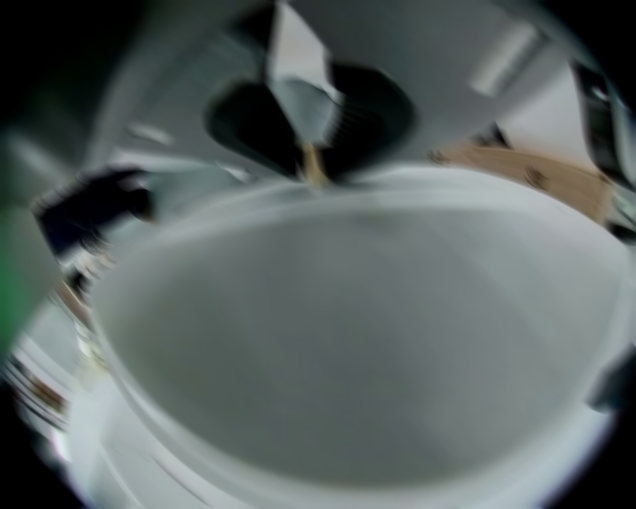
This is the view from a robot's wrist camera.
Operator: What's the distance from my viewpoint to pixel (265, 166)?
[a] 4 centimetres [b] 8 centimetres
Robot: b
